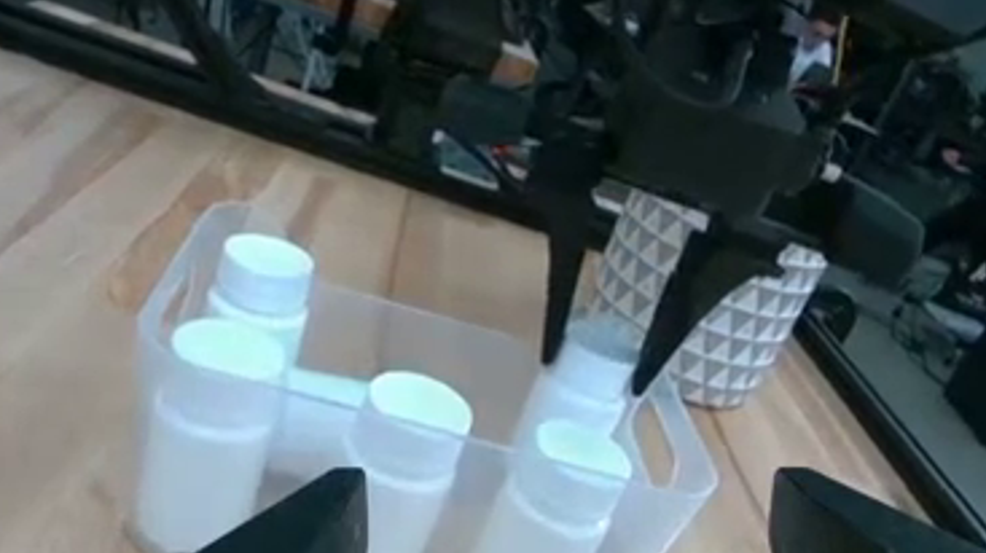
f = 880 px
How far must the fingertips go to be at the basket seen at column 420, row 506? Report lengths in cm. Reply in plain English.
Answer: The distance separating the basket seen at column 420, row 506 from the fingertips is 17.6 cm.
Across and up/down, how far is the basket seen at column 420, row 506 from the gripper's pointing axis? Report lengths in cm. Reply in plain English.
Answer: In the gripper's frame, pointing the fingers straight at the basket seen at column 420, row 506 calls for a shift of 3.8 cm left and 8.3 cm down.
